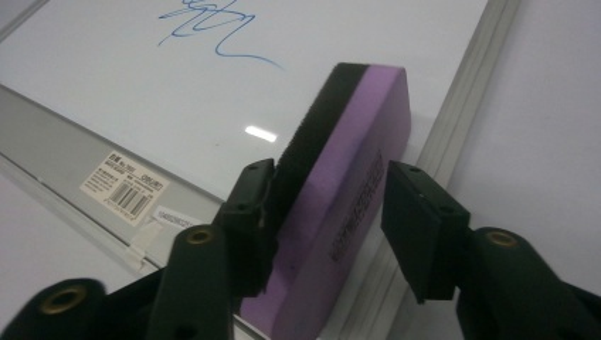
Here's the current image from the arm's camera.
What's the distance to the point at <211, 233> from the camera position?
6.9 cm
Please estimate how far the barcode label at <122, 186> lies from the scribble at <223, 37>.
13.5 cm
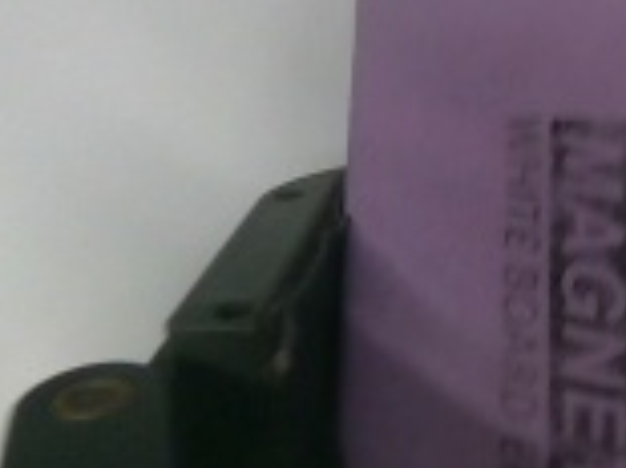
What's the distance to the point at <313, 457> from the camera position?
7.5 cm
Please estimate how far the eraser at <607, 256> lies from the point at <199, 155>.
6.7 cm
